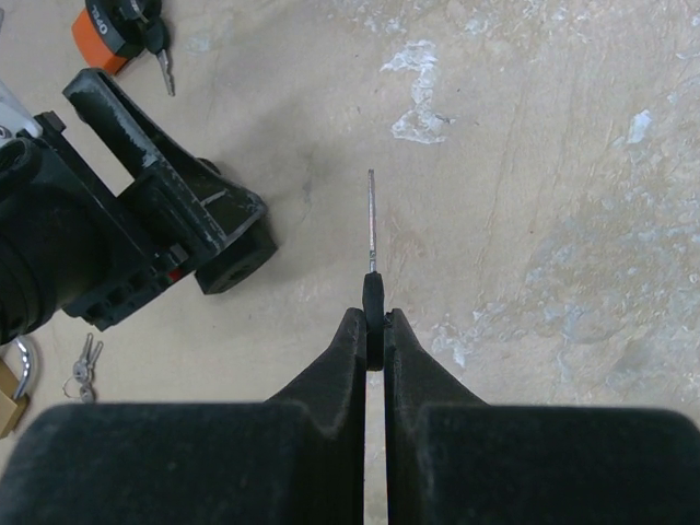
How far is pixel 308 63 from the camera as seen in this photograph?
298mm

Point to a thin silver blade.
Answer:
(372, 223)

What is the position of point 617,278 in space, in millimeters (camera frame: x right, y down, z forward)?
(135, 8, 230)

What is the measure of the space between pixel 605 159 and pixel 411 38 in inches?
4.93

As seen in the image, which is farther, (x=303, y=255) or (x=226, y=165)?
(x=226, y=165)

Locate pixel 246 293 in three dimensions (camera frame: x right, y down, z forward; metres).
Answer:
(-0.070, 0.022, 0.332)

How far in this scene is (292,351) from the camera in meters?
0.319

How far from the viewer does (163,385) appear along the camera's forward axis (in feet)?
1.226

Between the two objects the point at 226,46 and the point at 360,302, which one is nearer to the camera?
the point at 360,302

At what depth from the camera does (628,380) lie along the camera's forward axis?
0.755 ft

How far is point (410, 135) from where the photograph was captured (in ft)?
0.894

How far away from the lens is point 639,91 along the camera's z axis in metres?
0.220

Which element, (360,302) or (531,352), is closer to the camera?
(531,352)

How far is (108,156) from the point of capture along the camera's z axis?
381mm

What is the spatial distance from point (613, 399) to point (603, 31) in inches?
7.28

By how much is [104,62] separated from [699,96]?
0.374 metres

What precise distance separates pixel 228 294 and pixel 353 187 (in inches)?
4.77

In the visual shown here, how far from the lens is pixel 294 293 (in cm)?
31.4
